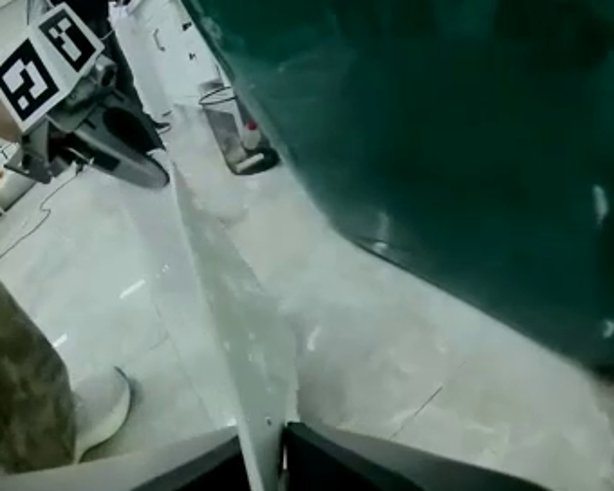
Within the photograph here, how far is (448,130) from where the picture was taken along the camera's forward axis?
1.023 feet

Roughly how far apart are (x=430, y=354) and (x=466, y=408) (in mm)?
107

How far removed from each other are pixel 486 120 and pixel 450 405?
39.6cm

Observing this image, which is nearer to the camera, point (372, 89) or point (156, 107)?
point (372, 89)

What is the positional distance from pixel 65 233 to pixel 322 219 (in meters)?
1.111

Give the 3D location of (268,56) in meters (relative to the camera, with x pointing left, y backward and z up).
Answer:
(0.056, -0.408, 0.306)

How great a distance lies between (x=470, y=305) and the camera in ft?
1.572

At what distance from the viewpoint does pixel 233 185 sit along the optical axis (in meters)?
0.925

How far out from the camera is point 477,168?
1.037 ft

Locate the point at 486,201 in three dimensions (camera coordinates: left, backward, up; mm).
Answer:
(-233, -332, 63)

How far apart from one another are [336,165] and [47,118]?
1.378 ft

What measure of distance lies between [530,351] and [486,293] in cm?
13.7

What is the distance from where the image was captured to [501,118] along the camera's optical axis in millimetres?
259

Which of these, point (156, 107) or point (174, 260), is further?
point (156, 107)

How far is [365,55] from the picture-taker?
0.312 metres

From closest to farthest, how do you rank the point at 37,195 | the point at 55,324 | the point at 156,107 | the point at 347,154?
the point at 347,154, the point at 55,324, the point at 37,195, the point at 156,107

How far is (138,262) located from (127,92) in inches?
23.40

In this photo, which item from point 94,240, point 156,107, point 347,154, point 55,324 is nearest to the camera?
point 347,154

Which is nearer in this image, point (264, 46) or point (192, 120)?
point (264, 46)

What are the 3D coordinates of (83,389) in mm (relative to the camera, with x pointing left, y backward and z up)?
(476, -420, -292)

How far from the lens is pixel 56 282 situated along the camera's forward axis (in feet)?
2.376

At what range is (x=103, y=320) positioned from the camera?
57.5 cm

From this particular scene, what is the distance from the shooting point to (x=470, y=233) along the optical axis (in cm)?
38.1
